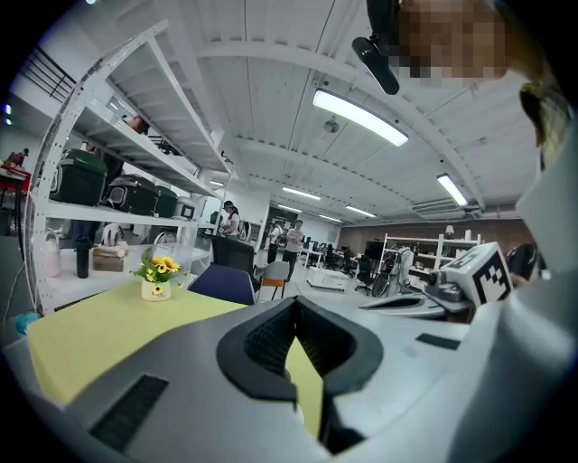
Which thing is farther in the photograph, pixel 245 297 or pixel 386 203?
pixel 386 203

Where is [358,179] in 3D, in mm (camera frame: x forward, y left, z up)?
(3072, -1656, 1282)

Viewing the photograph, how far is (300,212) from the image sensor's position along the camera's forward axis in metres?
5.263

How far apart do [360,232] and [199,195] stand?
5.612 meters

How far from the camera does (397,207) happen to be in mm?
3840

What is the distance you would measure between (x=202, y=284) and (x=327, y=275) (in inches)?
124.78

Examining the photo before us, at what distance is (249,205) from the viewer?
17.185 feet

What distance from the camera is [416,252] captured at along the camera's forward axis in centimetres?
326.8

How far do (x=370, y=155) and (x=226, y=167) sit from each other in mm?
2578

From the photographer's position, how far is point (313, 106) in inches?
60.06

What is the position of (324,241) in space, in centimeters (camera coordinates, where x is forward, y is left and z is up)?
(533.0, -129.4, -42.7)

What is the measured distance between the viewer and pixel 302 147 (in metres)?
2.613

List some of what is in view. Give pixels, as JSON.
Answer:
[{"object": "table", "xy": [108, 330]}]

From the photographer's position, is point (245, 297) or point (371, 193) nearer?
point (245, 297)

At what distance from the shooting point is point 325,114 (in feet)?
5.344

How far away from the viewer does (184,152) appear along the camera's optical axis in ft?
4.633

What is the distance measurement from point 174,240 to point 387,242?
605.2 centimetres

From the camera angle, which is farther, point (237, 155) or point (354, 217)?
point (354, 217)
